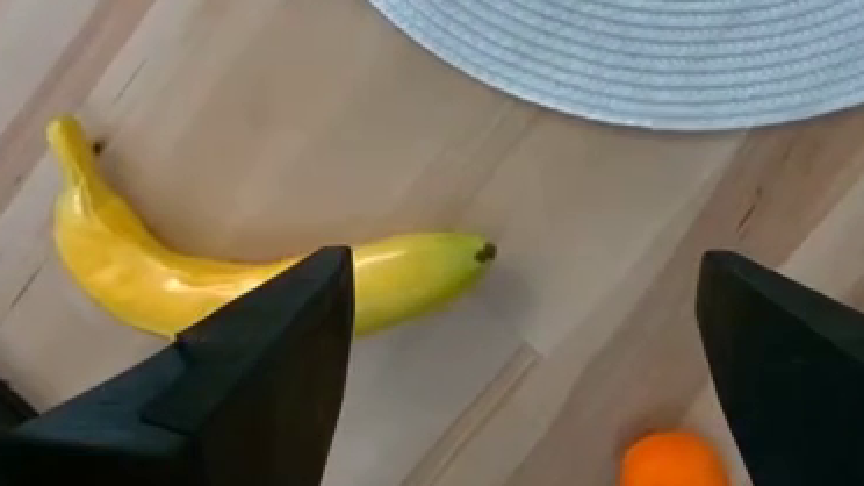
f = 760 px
Sorting the image centre and the yellow banana by x ascending, which comes first, the centre or the object? Format: JSON
=> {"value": "the object"}
To bring the yellow banana to the middle of the view, should the image content be dragged left or right? Format: JSON
=> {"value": "right"}
